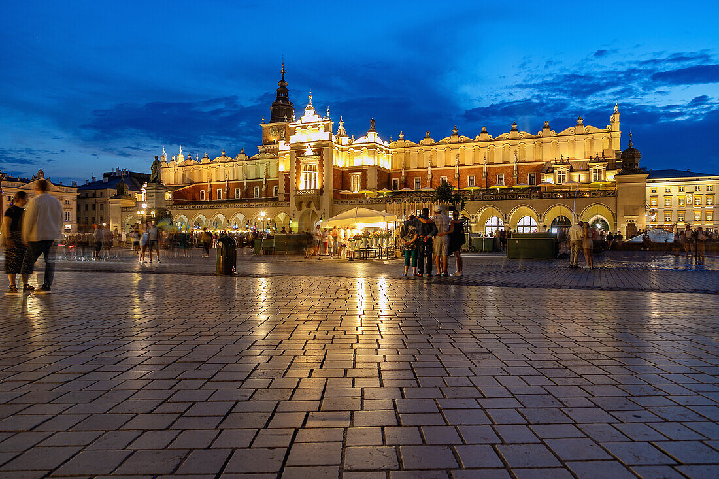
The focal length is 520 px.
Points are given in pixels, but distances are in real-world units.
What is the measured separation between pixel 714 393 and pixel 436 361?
1.75 m

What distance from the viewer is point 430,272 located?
11680 mm

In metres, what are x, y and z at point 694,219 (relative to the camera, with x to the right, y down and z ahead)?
(42.45, -2.48, 66.06)

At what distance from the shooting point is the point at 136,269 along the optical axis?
1466 centimetres

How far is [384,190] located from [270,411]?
4927 cm

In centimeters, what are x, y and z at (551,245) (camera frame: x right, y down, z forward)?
(814, 25, 2205)

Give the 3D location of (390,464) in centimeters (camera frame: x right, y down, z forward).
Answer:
(13, 94, 218)

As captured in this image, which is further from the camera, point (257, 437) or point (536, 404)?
point (536, 404)

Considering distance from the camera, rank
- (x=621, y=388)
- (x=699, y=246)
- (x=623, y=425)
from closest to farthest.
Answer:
(x=623, y=425) → (x=621, y=388) → (x=699, y=246)

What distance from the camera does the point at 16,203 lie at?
345 inches

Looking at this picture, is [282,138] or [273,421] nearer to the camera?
[273,421]

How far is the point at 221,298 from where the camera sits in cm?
798

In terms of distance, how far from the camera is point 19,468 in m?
2.12

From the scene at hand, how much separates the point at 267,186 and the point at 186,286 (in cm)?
5481

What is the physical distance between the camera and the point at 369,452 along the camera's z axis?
2.30 meters

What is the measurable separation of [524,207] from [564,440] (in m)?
43.5

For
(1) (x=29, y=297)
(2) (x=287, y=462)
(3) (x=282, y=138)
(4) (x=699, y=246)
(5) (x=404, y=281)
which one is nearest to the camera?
(2) (x=287, y=462)

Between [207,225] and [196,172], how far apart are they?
40.3ft

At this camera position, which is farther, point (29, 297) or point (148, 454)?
point (29, 297)

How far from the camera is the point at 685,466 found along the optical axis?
2.14 meters

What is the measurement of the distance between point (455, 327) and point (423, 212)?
6.34 metres

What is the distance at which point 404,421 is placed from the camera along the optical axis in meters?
2.66

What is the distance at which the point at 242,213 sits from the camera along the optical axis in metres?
57.5
